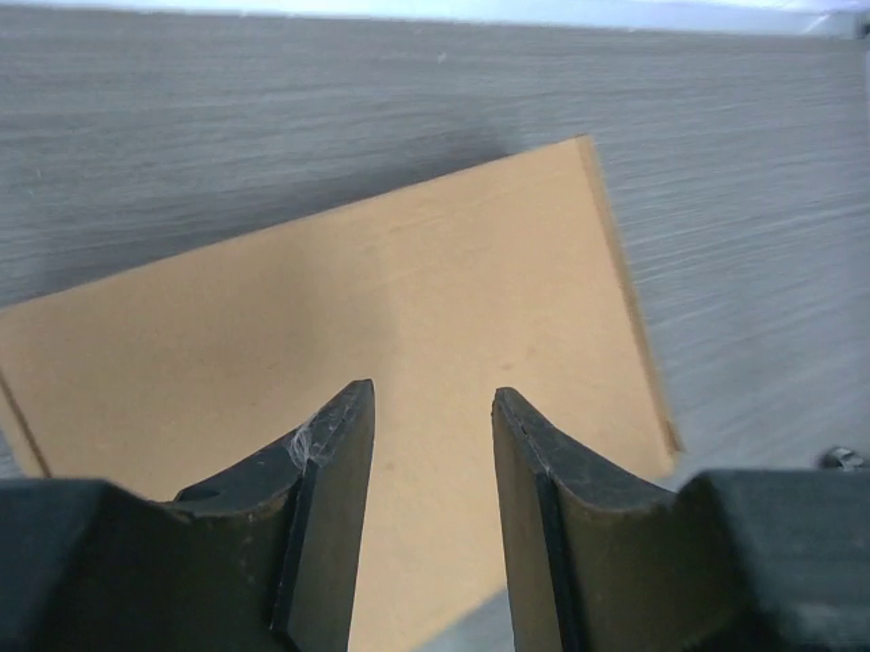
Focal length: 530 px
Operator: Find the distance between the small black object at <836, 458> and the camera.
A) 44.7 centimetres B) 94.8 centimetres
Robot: A
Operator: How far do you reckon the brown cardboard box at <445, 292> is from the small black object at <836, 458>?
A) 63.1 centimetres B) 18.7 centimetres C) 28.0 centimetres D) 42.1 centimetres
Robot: D
